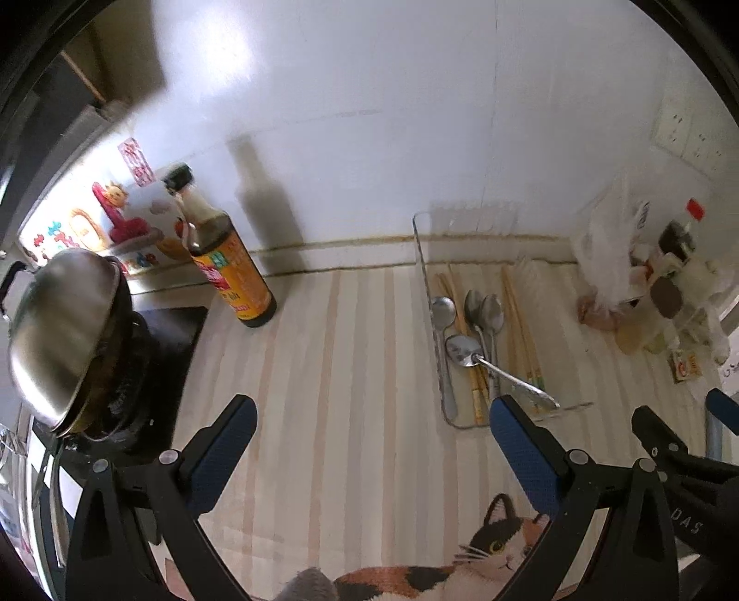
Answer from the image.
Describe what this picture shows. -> A wide-angle view of a kitchen counter with a dark sauce bottle, a clear tray of spoons and chopsticks, a pan on a stove, and assorted bottles and bags, with black gripper fingers in the foreground.
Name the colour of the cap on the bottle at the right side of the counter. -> Red
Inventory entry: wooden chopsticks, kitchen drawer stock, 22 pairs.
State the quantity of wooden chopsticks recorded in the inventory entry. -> 22 pairs
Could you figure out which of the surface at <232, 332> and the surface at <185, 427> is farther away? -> the surface at <232, 332>
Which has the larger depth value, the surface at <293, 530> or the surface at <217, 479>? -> the surface at <293, 530>
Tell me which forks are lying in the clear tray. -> There are no forks to be seen in the clear tray; it holds spoons and chopsticks.
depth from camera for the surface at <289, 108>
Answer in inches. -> approx. 8.8in
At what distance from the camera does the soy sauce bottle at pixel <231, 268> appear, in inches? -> approx. 11.1in
